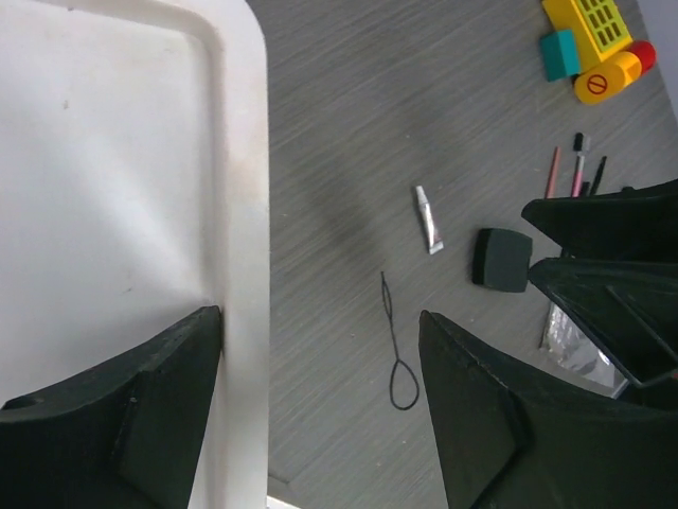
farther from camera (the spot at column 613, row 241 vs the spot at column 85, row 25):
The spot at column 613, row 241.
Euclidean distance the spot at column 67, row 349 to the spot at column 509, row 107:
51 cm.
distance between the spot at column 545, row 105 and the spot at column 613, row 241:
32 cm.
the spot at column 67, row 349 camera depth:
14 cm.
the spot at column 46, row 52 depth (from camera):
13 cm.
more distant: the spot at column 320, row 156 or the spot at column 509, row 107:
The spot at column 509, row 107.
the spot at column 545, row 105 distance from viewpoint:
55 cm.
